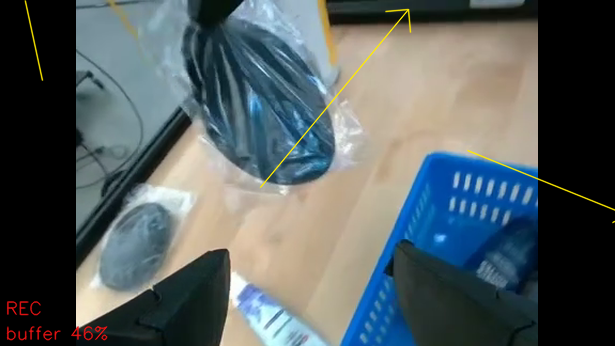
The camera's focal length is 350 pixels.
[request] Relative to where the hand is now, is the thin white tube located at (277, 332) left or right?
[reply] left
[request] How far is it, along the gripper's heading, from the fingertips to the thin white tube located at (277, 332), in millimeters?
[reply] 101
